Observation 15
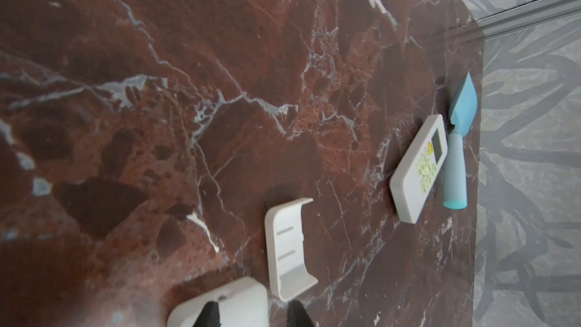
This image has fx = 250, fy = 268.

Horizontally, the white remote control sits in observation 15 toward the right.
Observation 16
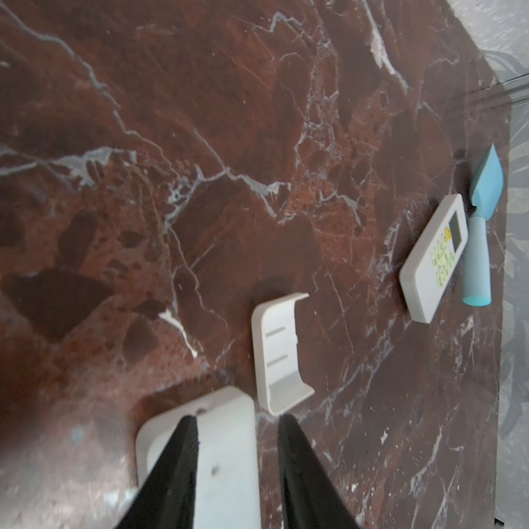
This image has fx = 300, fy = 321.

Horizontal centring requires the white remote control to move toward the left.
